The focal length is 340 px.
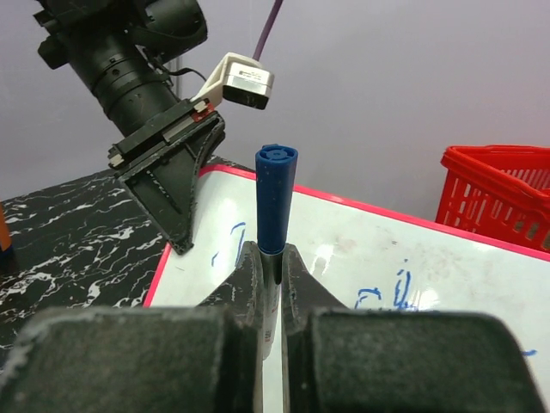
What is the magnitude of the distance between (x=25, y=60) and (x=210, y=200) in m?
0.56

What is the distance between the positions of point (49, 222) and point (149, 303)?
0.41 meters

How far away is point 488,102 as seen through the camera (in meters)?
0.59

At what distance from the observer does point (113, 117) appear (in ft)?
0.94

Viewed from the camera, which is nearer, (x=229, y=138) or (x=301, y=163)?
(x=301, y=163)

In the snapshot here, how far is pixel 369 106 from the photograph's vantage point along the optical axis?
69.9 cm

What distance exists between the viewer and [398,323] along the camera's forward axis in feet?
0.11

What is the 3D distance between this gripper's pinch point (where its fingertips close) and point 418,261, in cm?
16.0

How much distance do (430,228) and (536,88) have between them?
0.47m

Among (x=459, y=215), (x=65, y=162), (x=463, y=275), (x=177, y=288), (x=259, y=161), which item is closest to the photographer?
(x=259, y=161)

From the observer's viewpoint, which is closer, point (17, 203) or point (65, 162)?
point (17, 203)

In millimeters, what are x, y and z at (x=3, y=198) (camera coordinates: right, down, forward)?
(-517, -22, 624)

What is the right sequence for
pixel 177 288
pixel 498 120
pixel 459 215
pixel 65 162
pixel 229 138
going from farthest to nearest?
pixel 229 138 > pixel 65 162 > pixel 498 120 > pixel 459 215 > pixel 177 288

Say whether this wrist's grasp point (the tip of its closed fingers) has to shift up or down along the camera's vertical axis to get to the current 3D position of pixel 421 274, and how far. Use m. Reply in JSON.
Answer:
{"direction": "down", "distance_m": 0.030}

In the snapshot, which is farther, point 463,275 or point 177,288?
point 177,288

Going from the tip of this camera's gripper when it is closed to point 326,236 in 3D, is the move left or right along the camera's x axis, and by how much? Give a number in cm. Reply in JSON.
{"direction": "right", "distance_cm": 4.2}

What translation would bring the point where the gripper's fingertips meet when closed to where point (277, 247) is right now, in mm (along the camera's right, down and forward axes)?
(1, -5, -22)

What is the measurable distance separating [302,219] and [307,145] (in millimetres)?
545

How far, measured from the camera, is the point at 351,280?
26.6 cm

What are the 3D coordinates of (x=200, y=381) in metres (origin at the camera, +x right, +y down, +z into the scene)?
(-0.009, 0.020, 0.039)

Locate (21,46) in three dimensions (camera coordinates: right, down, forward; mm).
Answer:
(-453, -288, 588)

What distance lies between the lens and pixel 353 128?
0.73 m

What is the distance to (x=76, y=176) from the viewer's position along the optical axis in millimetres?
757

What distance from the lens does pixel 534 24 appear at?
1.732ft

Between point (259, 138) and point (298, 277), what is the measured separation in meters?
0.79

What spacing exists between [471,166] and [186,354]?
462mm

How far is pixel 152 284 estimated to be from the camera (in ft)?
0.96
